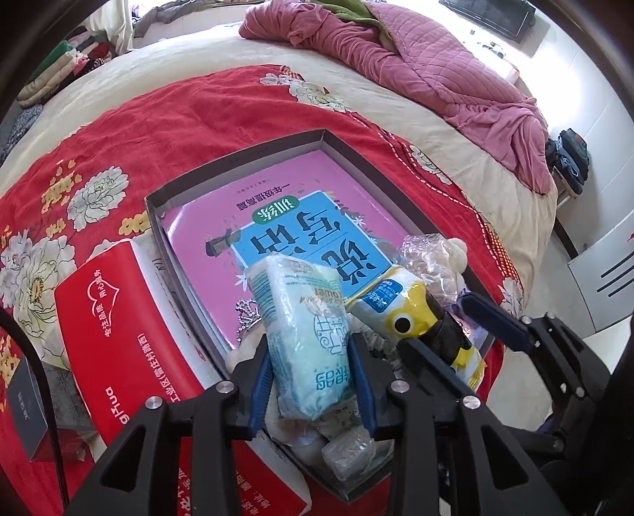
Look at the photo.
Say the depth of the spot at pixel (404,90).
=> Approximately 18.1 inches
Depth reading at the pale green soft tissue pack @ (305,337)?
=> Approximately 3.9 inches
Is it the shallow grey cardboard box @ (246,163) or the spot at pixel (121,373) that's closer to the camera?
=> The spot at pixel (121,373)
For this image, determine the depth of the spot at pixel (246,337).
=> Approximately 5.8 inches
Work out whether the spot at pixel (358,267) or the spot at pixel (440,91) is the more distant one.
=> The spot at pixel (440,91)
